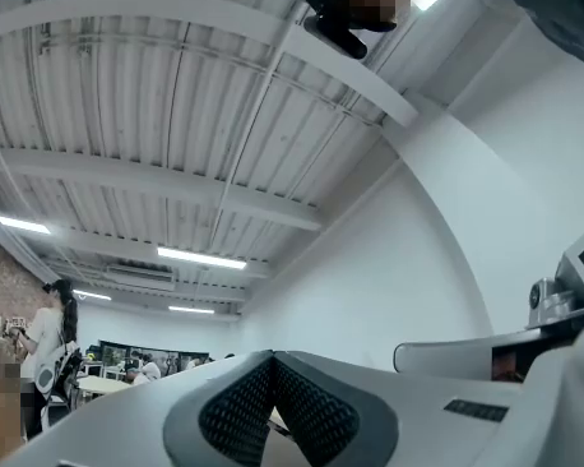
Q: In this photo, does the spot at (263, 174) lie less than 100 cm from the point the shot was taken from? (yes/no)
A: no
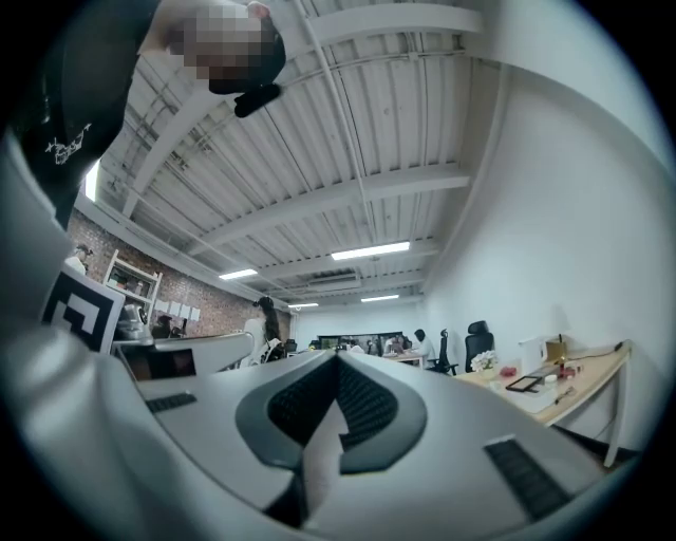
Q: In this photo, does the spot at (244, 227) lie less than 300 cm from the point the shot was taken from? (yes/no)
A: yes
